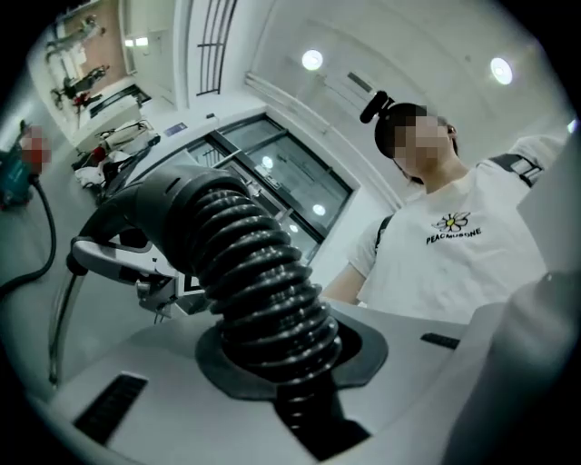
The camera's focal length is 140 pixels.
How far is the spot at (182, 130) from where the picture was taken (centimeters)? Approximately 210.7 cm.
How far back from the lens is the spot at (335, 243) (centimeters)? Estimated at 269.7 cm.
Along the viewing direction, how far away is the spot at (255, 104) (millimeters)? Its depth is about 3097 mm.
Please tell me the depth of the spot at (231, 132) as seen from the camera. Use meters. Roughly 3.074 m.
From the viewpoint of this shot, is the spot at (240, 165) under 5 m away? Yes.
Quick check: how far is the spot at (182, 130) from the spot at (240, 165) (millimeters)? ~1547 mm
